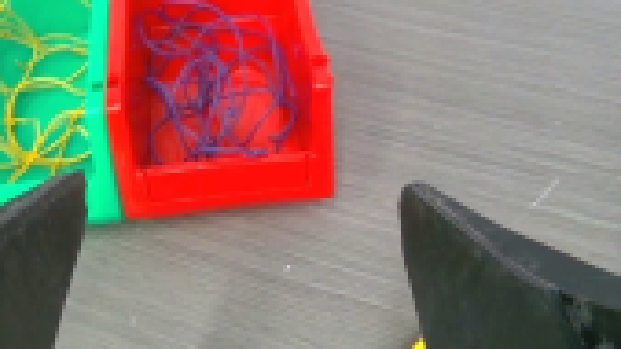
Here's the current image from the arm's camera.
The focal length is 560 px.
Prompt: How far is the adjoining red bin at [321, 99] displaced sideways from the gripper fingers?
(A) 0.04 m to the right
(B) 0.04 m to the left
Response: (A)

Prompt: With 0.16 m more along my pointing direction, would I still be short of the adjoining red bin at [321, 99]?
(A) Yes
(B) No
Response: (B)

